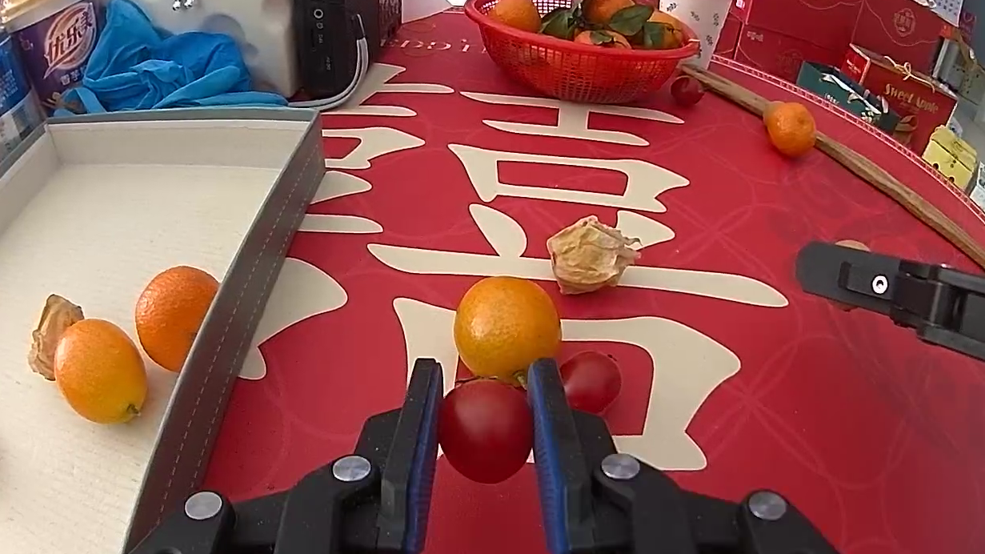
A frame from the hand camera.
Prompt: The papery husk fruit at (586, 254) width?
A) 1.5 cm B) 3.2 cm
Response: B

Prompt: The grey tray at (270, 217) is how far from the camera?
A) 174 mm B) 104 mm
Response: A

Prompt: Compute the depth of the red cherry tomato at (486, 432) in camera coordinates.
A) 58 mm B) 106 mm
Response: B

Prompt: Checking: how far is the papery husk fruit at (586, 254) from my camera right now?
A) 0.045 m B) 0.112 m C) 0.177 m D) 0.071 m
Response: C

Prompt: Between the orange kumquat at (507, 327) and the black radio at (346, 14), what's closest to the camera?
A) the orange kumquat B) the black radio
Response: A

